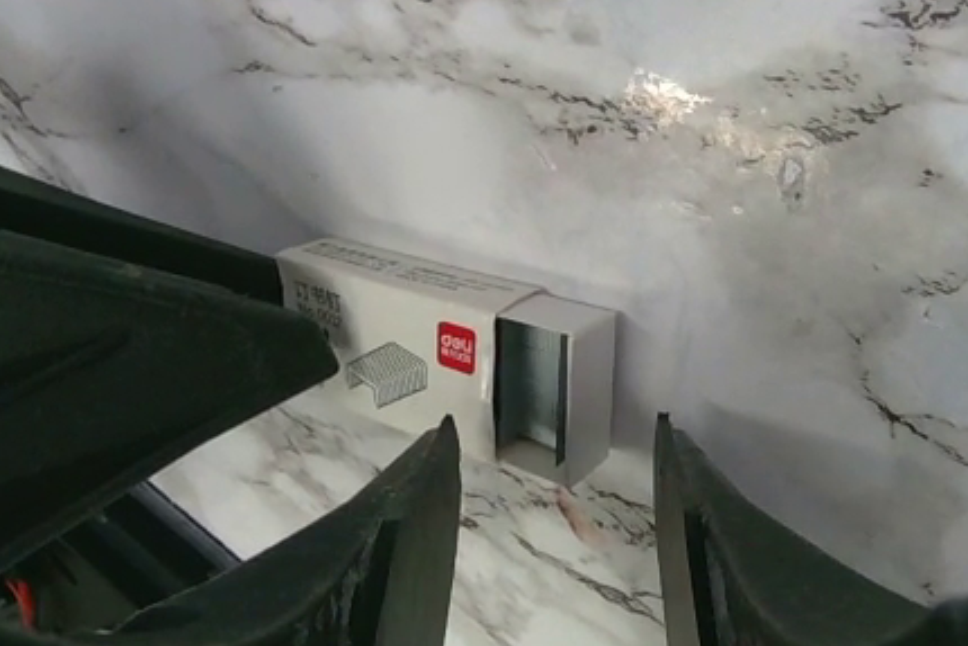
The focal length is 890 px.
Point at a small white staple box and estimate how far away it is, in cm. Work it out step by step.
Location: (437, 341)
Opposite edges: (420, 431), (467, 271)
Apparent span = sqrt((467 - 420)^2 + (431 - 271)^2) = 167 px
Actual span: about 3.1 cm
Depth = focal length * actual span / apparent span = 890 * 3.1 / 167 = 16.5 cm
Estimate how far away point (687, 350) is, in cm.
15.1
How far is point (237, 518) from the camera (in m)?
0.249
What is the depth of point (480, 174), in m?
0.161
